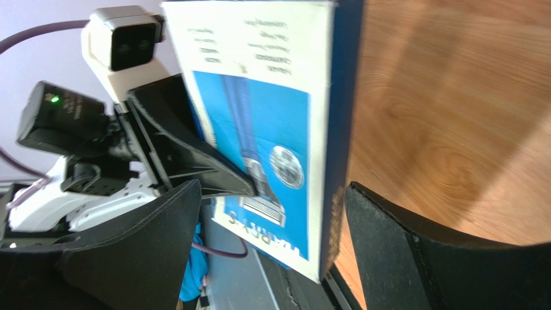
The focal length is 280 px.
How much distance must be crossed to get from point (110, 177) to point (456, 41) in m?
0.353

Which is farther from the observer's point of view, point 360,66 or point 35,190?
point 35,190

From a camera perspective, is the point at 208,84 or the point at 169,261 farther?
the point at 208,84

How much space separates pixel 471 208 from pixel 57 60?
72.5cm

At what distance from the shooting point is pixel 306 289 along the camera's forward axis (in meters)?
0.352

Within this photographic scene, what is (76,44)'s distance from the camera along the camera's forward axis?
0.559 meters

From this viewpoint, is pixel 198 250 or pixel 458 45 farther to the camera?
pixel 198 250

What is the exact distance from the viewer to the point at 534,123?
15.5 centimetres

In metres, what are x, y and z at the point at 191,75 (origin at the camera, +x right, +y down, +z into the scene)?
(-0.049, -0.048, 0.169)

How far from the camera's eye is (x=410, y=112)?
225mm

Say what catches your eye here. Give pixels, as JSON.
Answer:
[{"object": "box", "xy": [259, 110]}]

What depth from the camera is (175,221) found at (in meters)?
0.112

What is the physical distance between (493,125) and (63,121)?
13.11 inches

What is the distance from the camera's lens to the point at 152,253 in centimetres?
9.2

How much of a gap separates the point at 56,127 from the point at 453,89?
1.056ft

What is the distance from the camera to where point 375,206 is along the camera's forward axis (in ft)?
0.337

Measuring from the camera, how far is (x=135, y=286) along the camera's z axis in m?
0.081

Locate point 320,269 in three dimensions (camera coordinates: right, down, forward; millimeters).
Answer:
(31, 73, 176)
